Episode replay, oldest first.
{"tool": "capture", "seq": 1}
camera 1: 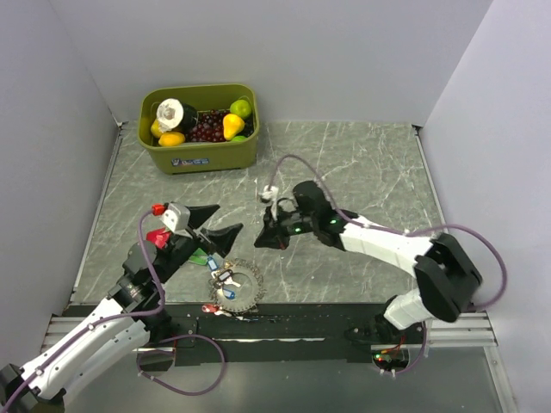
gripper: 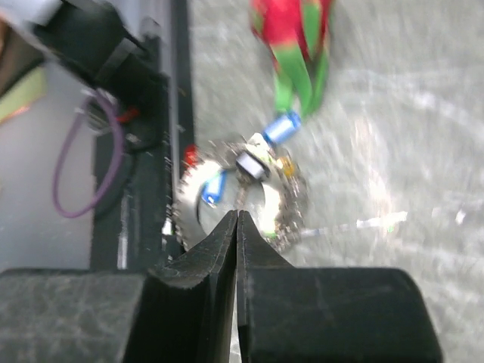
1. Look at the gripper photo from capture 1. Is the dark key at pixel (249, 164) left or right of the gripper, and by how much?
Right 0.6 centimetres
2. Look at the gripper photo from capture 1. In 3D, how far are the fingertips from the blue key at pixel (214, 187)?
Roughly 20.4 centimetres
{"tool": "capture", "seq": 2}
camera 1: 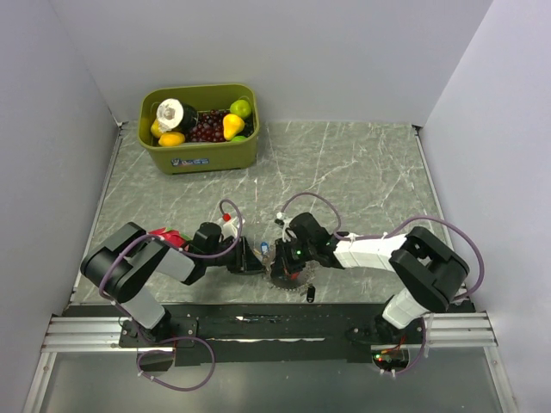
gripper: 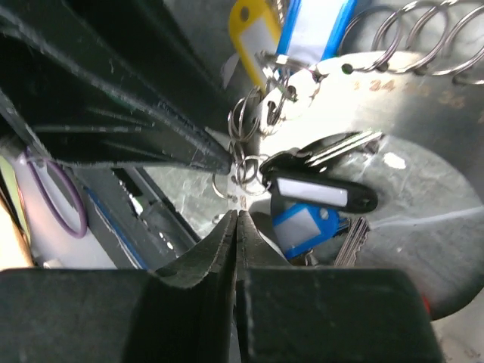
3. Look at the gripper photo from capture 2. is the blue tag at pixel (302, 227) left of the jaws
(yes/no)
No
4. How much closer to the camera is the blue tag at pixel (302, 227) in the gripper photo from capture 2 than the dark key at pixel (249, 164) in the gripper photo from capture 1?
19.7 centimetres
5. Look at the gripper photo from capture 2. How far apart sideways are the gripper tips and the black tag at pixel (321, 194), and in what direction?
Right 3.6 centimetres
